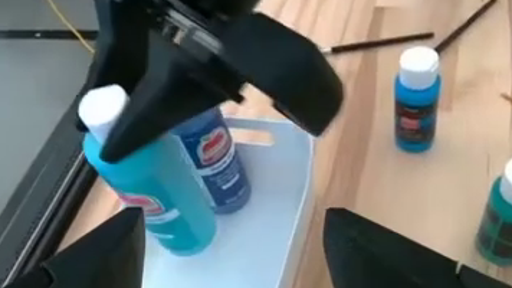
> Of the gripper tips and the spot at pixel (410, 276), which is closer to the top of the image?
the gripper tips
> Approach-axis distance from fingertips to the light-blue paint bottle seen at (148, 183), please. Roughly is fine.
around 6 in
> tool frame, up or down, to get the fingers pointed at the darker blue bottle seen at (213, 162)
down
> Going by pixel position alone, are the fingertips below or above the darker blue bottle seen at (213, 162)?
below
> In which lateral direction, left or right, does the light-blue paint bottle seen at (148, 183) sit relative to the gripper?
left
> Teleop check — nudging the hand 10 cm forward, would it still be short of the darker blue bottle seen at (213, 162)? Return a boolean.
true
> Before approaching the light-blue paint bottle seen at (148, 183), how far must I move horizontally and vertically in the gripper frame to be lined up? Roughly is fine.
1 in left / 2 in down
